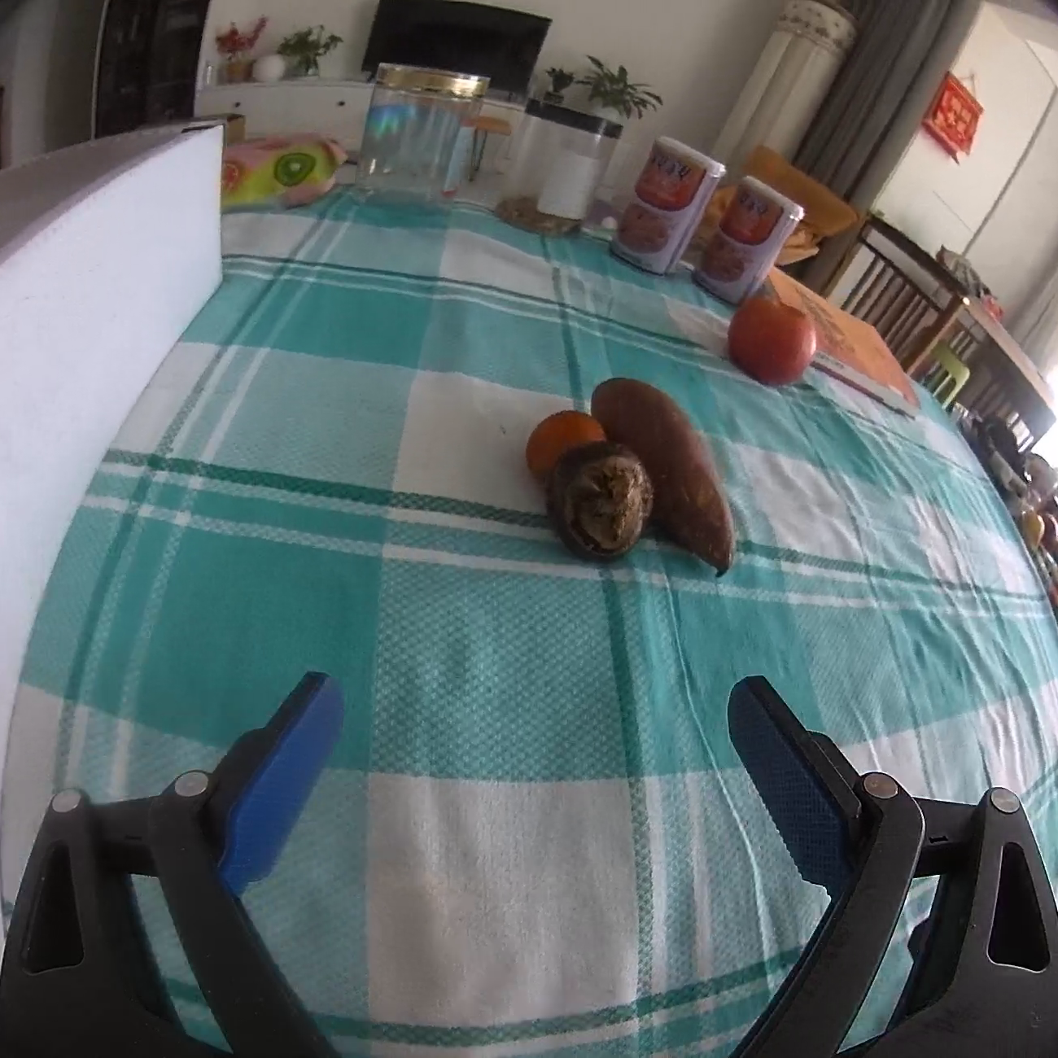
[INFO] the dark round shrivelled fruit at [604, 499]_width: 40 millimetres
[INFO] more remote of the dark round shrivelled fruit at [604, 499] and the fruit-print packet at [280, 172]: The fruit-print packet
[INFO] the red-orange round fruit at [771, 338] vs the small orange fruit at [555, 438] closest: The small orange fruit
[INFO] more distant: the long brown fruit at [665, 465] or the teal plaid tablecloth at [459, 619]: The long brown fruit
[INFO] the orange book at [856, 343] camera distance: 429 millimetres
